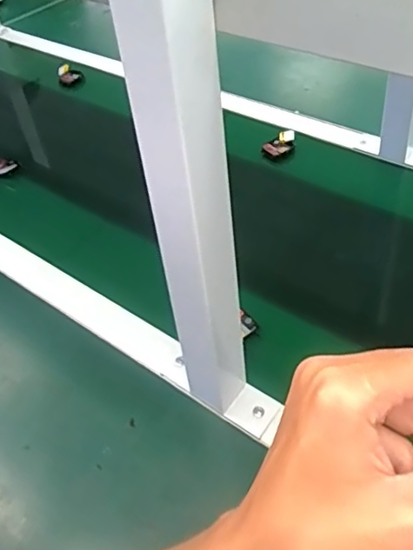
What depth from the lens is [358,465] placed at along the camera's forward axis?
0.237 metres

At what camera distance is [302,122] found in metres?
0.799

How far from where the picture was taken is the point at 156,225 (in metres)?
0.392

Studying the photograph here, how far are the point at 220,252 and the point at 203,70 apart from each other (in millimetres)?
145

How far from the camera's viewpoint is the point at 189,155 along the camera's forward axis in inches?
12.57

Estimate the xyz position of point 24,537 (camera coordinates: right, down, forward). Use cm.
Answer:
(-14.5, 20.4, 49.6)

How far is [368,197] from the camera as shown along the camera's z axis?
2.580ft

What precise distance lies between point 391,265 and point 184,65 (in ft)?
2.350

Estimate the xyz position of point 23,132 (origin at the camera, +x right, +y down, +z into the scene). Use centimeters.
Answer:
(-45.1, -36.0, 133.1)

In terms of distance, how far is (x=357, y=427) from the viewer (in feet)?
0.777

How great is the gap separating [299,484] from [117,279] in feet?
1.846

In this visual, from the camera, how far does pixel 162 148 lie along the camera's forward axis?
0.348m

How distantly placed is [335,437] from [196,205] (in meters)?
0.170

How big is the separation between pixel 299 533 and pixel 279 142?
63.6 centimetres

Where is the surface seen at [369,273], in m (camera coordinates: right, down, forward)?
(0.276, -0.010, 0.931)

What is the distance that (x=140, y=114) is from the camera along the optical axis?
325 millimetres

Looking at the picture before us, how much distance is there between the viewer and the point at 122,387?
0.597 metres

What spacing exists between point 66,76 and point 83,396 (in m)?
0.646
